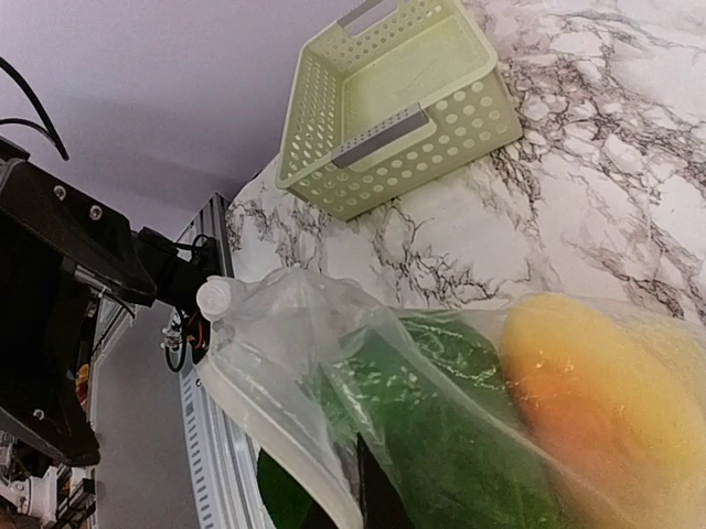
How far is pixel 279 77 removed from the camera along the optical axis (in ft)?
1.77

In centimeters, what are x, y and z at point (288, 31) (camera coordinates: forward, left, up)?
(49.6, 8.3, 34.5)

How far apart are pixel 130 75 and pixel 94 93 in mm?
71

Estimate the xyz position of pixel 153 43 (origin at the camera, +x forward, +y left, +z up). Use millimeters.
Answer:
(449, 279, 321)

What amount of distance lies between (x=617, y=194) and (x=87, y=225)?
0.30 meters

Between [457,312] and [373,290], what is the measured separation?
0.284 ft

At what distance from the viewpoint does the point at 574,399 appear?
0.495 feet

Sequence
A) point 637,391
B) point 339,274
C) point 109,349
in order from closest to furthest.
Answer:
point 637,391
point 339,274
point 109,349

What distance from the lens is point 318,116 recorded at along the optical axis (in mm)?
420

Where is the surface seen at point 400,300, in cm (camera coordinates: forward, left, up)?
(29.1, -4.4, -3.0)

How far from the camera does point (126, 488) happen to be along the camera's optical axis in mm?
444

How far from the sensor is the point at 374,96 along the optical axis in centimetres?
44.3

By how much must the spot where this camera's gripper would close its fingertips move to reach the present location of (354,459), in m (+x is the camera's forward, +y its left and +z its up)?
(-0.009, -0.002, 0.003)

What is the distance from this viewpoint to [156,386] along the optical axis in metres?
0.50

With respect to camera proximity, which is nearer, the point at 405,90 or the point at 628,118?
the point at 628,118

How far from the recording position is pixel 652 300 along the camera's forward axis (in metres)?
0.17

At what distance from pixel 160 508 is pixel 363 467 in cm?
46.3

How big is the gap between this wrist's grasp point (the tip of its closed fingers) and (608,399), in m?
0.13

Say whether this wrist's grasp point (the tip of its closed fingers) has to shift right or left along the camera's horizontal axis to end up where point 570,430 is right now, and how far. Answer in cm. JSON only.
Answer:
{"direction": "right", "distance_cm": 10.6}

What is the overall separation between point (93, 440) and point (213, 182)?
23.04 inches

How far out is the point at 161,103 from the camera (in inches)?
20.34

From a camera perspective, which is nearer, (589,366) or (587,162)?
(589,366)

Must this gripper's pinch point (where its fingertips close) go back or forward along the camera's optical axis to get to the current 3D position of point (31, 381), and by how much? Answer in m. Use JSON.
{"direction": "forward", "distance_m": 0.032}

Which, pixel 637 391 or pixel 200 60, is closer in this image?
pixel 637 391

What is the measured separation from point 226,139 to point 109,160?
0.707 ft

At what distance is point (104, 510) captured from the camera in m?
0.47

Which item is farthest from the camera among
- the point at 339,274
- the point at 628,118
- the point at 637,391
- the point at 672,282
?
the point at 339,274
